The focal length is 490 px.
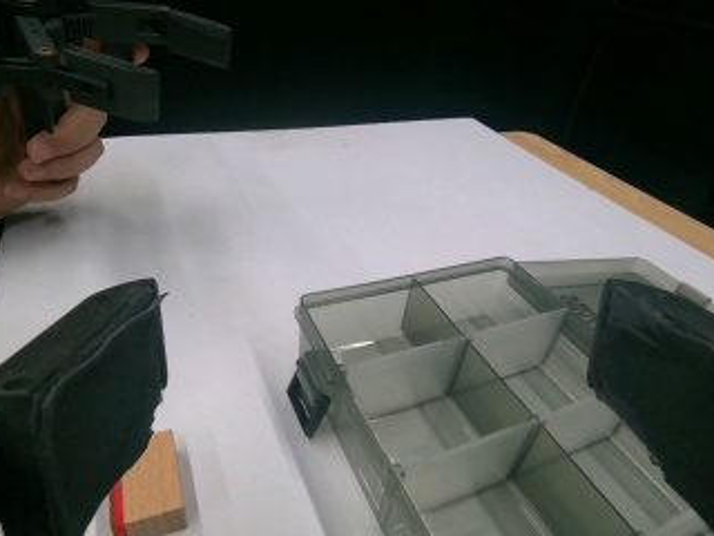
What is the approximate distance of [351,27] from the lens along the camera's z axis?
73.2cm

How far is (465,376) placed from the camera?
229 mm

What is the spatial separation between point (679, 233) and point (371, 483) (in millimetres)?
419

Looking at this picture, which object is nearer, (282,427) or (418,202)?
(282,427)

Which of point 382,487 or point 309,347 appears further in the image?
point 309,347

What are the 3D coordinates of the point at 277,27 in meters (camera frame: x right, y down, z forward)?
(-0.109, -0.329, 0.659)

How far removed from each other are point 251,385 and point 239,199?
0.621 ft

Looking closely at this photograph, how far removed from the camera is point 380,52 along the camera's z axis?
0.79 metres

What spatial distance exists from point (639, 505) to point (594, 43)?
1.31 meters

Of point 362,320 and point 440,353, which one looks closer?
point 440,353

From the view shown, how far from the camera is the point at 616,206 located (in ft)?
1.50

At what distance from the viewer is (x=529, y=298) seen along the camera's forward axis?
27.1cm

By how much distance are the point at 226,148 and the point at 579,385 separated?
0.36 meters

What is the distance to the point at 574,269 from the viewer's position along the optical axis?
32.1 centimetres

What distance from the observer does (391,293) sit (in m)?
0.26

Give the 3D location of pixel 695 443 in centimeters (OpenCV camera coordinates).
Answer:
(4.8, 2.5, 7.0)

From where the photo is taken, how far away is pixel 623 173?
148.3 centimetres

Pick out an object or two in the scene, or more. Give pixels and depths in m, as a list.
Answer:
- box (467, 378): 0.228 m
- block (152, 487): 0.175 m
